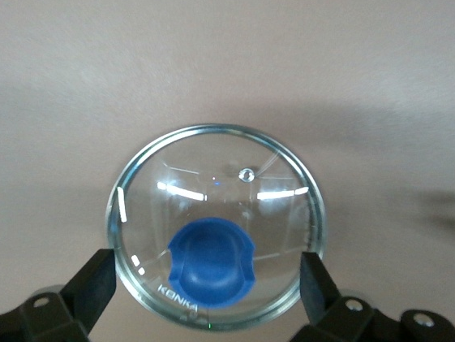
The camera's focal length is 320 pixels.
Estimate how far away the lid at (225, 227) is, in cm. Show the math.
Real size ≈ 17.8 cm
Edge pixels: (107, 227), (324, 227)
Apparent size = 324 - 107 = 217 px
Depth = focal length · real size / apparent size = 320 · 17.8 / 217 = 26.2 cm
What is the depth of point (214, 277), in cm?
20.5
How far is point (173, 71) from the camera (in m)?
0.239
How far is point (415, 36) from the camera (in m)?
0.235
